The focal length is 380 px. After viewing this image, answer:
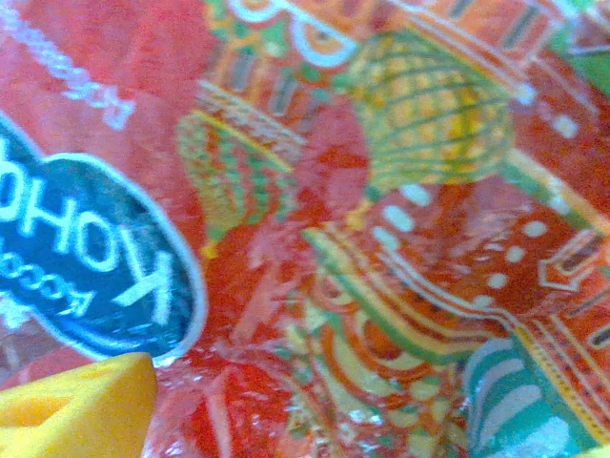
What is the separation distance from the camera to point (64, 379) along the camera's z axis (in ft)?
0.249

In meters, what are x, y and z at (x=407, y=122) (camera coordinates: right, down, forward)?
(0.024, -0.025, 0.085)

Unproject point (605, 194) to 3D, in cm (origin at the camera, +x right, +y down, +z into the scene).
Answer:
(6.2, -0.7, 7.5)

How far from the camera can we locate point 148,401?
0.090 metres

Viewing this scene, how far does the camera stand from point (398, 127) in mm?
86

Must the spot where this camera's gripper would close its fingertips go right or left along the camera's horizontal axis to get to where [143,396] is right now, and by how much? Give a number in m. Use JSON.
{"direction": "left", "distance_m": 0.038}

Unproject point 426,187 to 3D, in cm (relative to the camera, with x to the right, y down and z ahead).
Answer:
(2.8, -1.0, 8.3)

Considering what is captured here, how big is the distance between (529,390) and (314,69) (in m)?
0.083

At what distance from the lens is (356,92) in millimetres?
88

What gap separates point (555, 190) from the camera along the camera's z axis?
77 mm

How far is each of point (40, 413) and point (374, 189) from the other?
0.271ft

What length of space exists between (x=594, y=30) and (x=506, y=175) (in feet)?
0.097

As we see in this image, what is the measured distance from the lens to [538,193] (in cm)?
7.8

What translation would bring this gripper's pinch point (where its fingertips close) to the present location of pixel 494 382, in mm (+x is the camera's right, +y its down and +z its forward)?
(40, -2, -13)

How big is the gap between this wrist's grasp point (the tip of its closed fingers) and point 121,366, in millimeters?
42

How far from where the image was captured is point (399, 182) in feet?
0.280

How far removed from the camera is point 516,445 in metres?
0.071

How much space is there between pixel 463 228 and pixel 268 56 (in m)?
0.062

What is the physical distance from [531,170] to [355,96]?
42 mm

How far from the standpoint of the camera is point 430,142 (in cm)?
8.4
